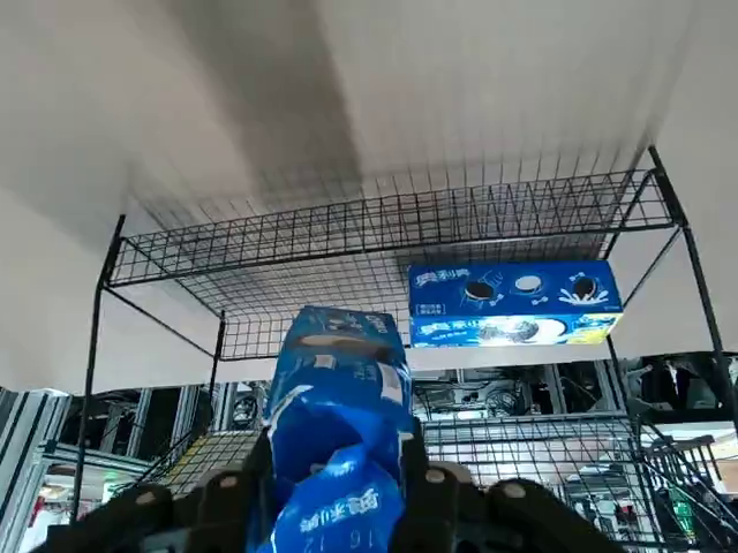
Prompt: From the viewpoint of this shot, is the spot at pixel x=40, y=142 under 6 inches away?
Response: No

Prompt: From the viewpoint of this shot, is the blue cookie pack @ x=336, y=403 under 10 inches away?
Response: Yes

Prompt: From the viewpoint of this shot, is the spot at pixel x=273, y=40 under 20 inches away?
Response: Yes

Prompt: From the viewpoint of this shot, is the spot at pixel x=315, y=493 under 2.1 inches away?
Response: No

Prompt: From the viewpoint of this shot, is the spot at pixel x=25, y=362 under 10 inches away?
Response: No

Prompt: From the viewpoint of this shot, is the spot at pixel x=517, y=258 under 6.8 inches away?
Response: No

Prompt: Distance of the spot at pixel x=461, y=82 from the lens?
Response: Approx. 9.9 inches

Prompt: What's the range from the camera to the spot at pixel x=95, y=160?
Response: Approx. 12.0 inches

